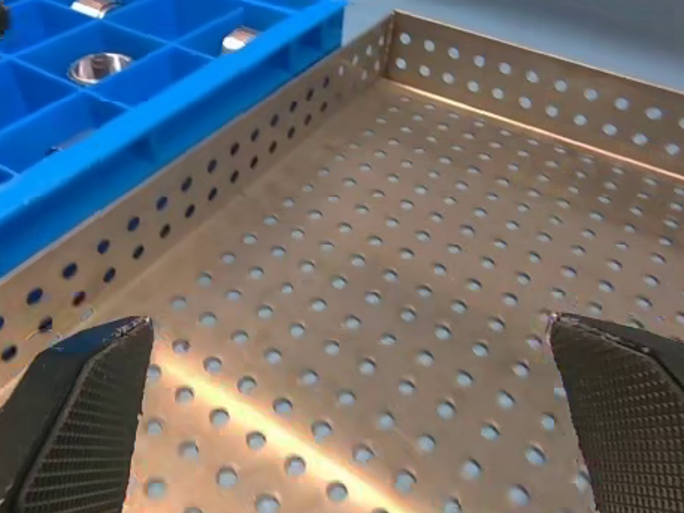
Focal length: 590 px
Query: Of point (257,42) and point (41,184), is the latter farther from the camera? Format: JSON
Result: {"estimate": false}
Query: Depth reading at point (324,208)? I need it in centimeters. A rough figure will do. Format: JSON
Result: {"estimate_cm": 29}
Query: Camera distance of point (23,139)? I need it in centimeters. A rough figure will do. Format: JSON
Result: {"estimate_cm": 25}
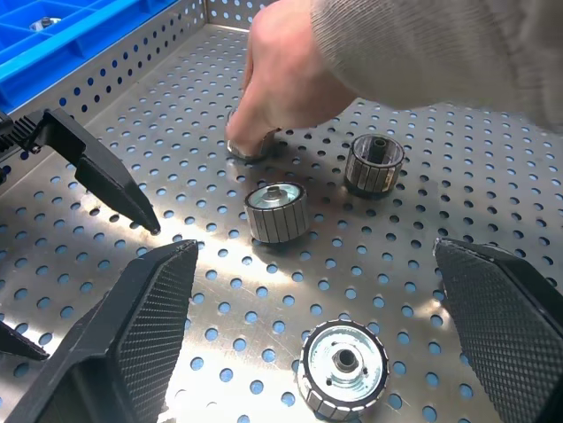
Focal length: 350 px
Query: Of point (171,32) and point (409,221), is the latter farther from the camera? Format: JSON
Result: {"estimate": false}
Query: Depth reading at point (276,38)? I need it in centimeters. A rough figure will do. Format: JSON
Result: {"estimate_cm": 17}
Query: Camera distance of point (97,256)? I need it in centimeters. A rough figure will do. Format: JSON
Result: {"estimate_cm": 21}
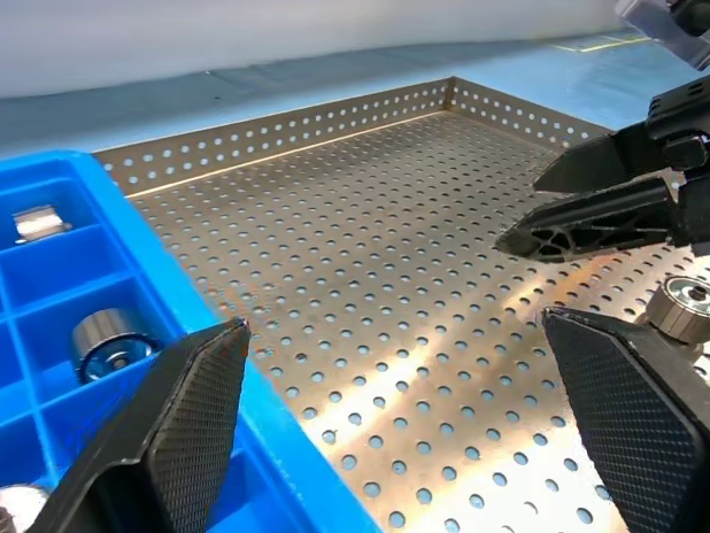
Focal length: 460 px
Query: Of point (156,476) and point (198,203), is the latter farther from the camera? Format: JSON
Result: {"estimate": true}
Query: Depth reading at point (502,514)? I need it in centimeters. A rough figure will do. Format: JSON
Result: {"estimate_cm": 18}
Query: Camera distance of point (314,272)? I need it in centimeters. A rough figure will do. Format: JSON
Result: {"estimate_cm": 29}
